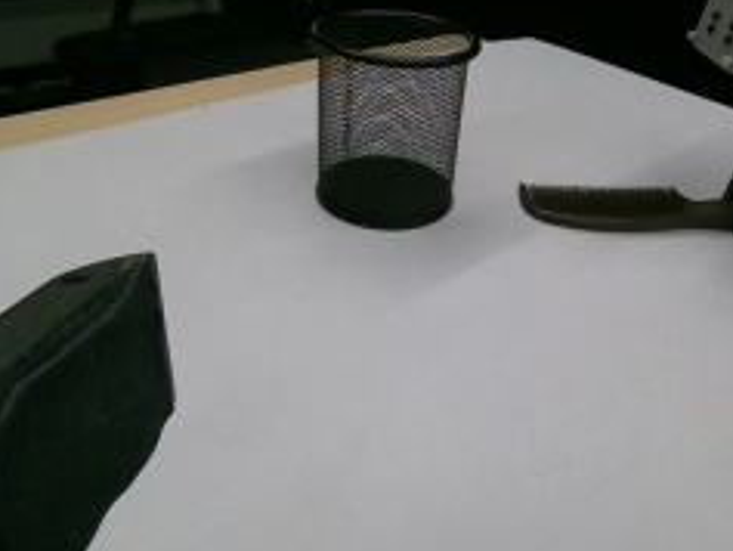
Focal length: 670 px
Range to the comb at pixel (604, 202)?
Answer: 39.5 centimeters
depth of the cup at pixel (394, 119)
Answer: 34.5 centimeters
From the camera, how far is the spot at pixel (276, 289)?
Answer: 33.4 centimeters
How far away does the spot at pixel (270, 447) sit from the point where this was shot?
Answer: 25.5 centimeters
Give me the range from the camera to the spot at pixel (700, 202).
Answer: 39.9 centimeters
